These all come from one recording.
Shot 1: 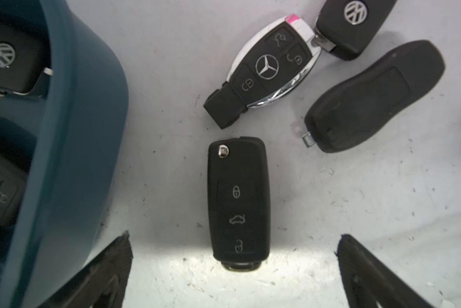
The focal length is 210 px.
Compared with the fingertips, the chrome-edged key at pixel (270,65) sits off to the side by 2.2 centimetres to the right.
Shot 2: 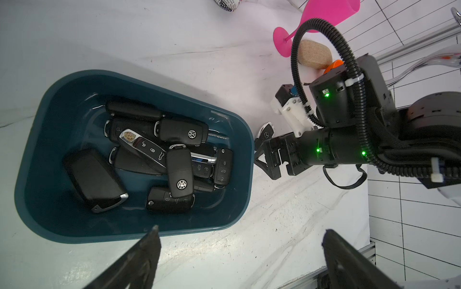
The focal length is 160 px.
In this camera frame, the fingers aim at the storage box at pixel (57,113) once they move up.
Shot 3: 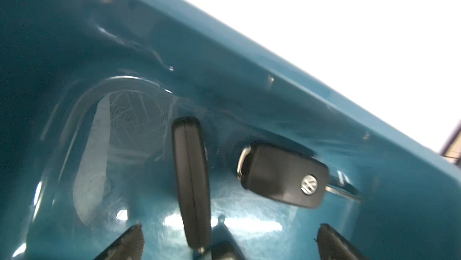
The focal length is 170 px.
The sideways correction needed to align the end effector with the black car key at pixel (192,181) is 1.7 centimetres to the left.
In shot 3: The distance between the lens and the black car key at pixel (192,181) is 8.5 centimetres.
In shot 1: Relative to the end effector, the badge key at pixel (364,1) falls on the right.
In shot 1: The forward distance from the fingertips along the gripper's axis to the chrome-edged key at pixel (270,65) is 5.2 centimetres.
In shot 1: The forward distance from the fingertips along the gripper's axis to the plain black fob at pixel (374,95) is 4.1 centimetres.
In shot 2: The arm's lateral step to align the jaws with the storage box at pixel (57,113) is 17.6 centimetres to the left.
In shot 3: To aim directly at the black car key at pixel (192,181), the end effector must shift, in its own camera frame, up.
